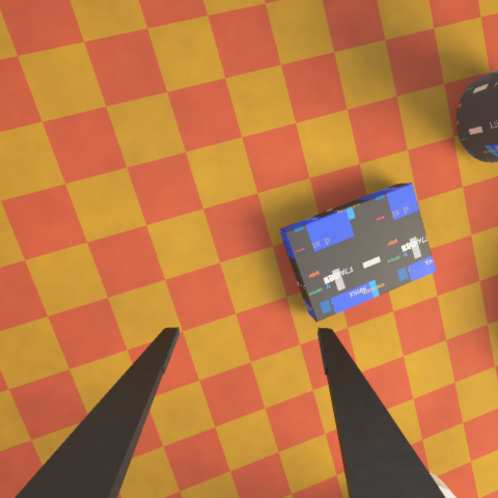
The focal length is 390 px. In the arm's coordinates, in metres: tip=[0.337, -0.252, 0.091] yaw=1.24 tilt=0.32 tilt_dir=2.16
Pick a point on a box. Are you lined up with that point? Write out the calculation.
Box: pixel (358, 250)
Going straight down, the gripper lands at: (228, 281)
Gap right in the picture ≈ 0.089 m
Gap up in the picture ≈ 0.023 m
Picture right, in the arm's axes = (cos(yaw), sin(yaw)) = (cos(1.24), sin(1.24)) = (0.325, 0.946)
Picture up, in the arm's axes = (-sin(yaw), cos(yaw)) = (-0.946, 0.325)
Move = gap right × picture right + gap up × picture up = 0.089 × (0.325, 0.946) + 0.023 × (-0.946, 0.325) = (0.007, 0.092) m
New position = tip + move = (0.337, -0.252) + (0.007, 0.092) = (0.344, -0.160) m
Length of the move = √(0.007² + 0.092²) = 0.092 m
Lined up (within 0.02 m)? 0.092 ≥ 0.02, so no
